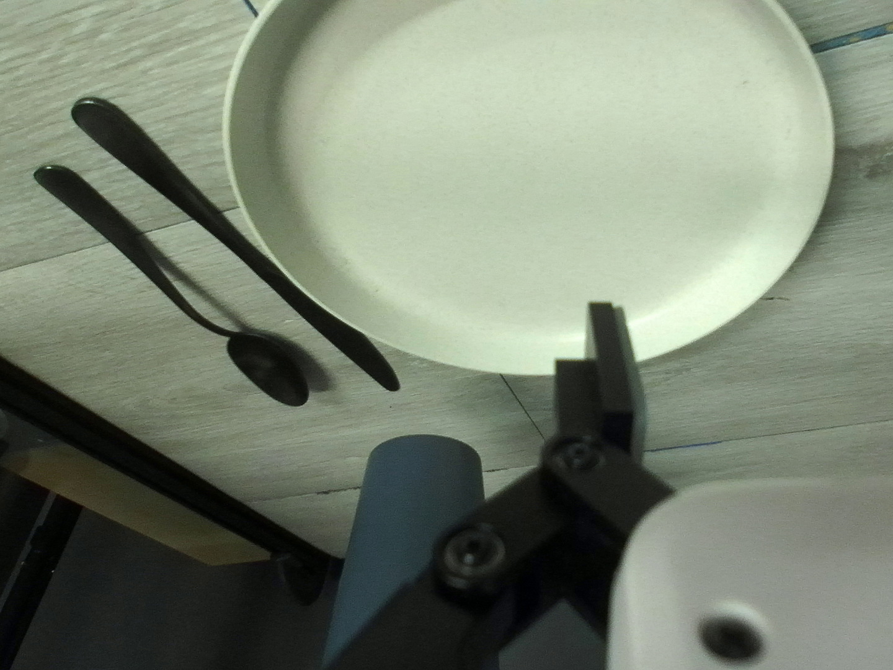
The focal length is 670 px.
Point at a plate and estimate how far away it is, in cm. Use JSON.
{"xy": [515, 159], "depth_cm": 29.8}
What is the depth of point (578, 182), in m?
0.31
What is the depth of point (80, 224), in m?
0.34
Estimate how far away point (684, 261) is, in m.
0.34
